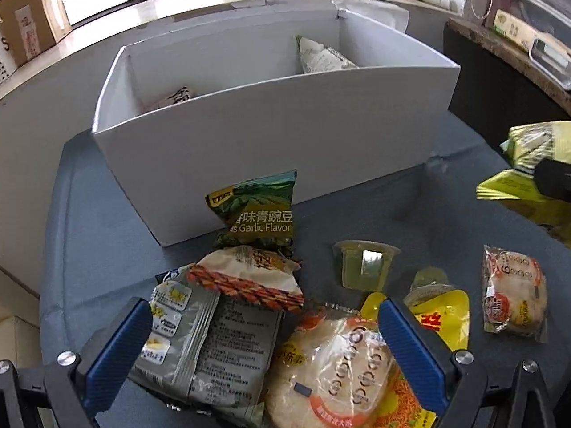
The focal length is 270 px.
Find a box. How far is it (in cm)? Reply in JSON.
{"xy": [273, 135], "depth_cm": 16.9}
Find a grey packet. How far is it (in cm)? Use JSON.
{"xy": [206, 348], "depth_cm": 13.8}
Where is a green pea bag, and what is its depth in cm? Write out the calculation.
Pixel: (259, 210)
Endpoints: (210, 209), (291, 213)
Size in pixels = sqrt((291 - 210)^2 + (213 - 209)^2) = 81 px
Real size: about 5.9 cm
Depth = focal length * real size / size in pixels = 270 * 5.9 / 81 = 19.7 cm
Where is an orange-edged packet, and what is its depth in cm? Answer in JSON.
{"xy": [250, 272], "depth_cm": 14.0}
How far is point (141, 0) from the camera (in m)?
0.571
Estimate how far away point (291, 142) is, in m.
0.180
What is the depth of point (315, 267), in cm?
20.2
